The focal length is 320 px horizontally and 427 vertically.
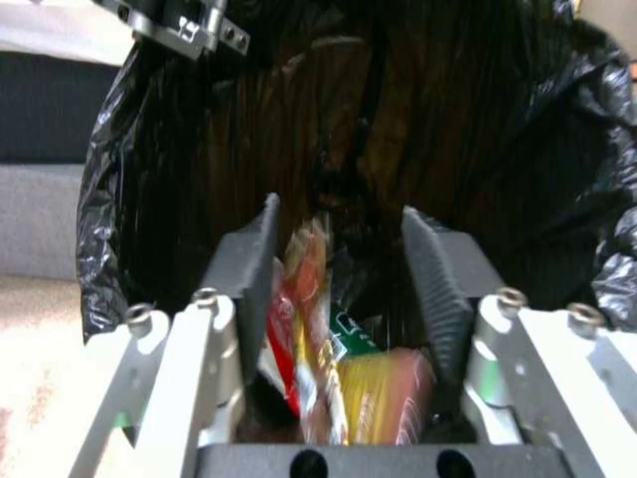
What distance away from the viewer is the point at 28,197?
514 millimetres

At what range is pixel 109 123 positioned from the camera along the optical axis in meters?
0.172

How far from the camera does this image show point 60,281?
58.6 cm

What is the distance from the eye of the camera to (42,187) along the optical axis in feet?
1.673
